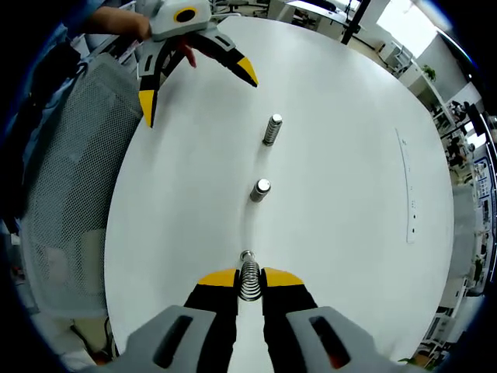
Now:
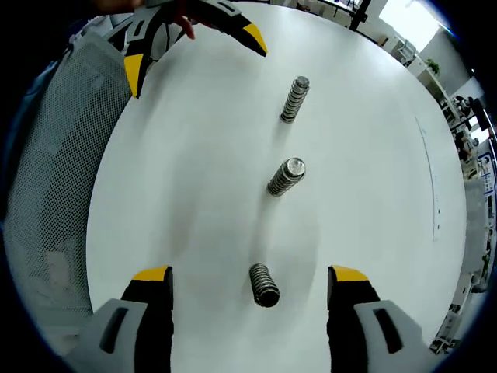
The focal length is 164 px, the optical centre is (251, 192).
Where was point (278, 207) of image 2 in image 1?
[258, 211]
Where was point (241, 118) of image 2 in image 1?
[233, 143]
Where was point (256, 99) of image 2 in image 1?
[245, 126]
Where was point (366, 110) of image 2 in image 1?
[343, 128]
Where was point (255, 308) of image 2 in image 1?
hidden
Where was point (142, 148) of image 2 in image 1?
[156, 164]
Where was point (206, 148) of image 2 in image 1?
[206, 166]
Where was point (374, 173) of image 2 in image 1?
[343, 184]
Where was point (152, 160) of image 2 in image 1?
[164, 174]
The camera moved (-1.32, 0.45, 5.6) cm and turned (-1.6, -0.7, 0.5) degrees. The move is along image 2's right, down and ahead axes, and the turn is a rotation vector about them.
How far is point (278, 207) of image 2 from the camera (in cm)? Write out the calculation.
In image 1: (258, 211)
Lens distortion: small
Corrected for the turn = (258, 211) rotated by (1.6, 0.7, -0.5) degrees = (260, 206)
Shift in x = 260 - 278 = -18 px
Pixels from centre = 260 - 251 = 9 px
Depth = (focal length * move right - pixels from centre * move ahead) / shift = (164 * (-1.32) - 9 * 5.6) / (-18) = (-216.48 - 50.4) / (-18) = -266.88 / (-18) = 14.8 cm
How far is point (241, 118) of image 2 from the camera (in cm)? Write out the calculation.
In image 1: (233, 143)
Lens distortion: too large to triangulate
Depth: about 16.3 cm
